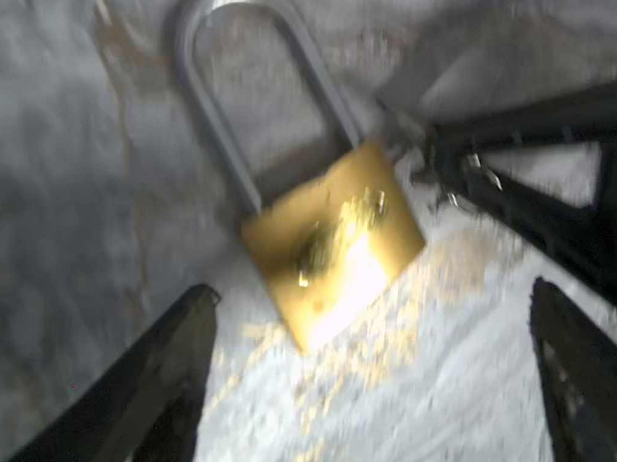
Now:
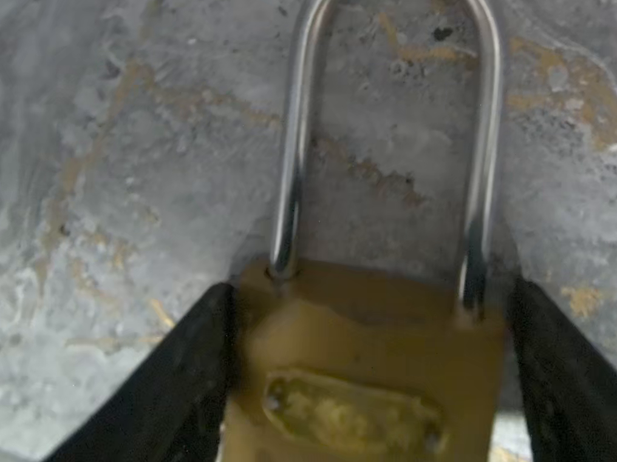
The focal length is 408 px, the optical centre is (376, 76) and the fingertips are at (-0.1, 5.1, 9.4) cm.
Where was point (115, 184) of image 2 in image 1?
[172, 283]
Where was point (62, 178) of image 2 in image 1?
[130, 313]
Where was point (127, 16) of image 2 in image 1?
[112, 171]
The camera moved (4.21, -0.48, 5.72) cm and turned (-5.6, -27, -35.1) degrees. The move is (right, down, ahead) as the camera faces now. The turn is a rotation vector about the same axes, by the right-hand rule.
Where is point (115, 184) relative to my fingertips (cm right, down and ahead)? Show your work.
Match in image 1: (172, 283)
Lens distortion: small
With the camera's turn undone = (172, 283) rotated by (5.6, 27, 35.1) degrees = (317, 136)
Parallax in x = 317 - 115 = 202 px
Pixels from centre = 317 - 376 = -59 px
Depth = (focal length * move right - pixels from centre * move ahead) / parallax = (408 * 4.21 - (-59) * 5.72) / 202 = (1717.68 - (-337.48)) / 202 = 2055.16 / 202 = 10.2 cm
Right of the camera: about -6.5 cm
Down from the camera: about 2.5 cm
From the fingertips = (right, down, depth) - fingertips = (-6.5, 2.5, 10.2) - (-0.1, 5.1, 9.4) = (-6.4, -2.6, 0.8) cm
Between the fingers? no
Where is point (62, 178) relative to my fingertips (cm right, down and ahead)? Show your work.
Match in image 1: (130, 313)
Lens distortion: small
With the camera's turn undone = (130, 313) rotated by (5.6, 27, 35.1) degrees = (283, 133)
Parallax in x = 283 - 62 = 221 px
Pixels from centre = 283 - 376 = -93 px
Depth = (focal length * move right - pixels from centre * move ahead) / parallax = (408 * 4.21 - (-93) * 5.72) / 221 = (1717.68 - (-531.96)) / 221 = 2249.64 / 221 = 10.2 cm
Right of the camera: about -7.9 cm
Down from the camera: about 2.4 cm
From the fingertips = (right, down, depth) - fingertips = (-7.9, 2.4, 10.2) - (-0.1, 5.1, 9.4) = (-7.8, -2.7, 0.8) cm
Between the fingers? no
